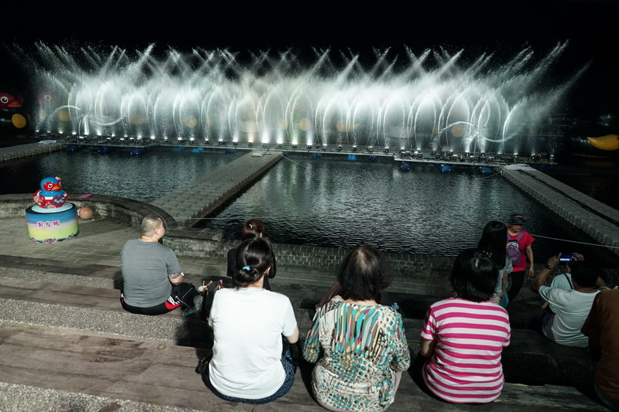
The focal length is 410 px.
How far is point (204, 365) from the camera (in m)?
3.379
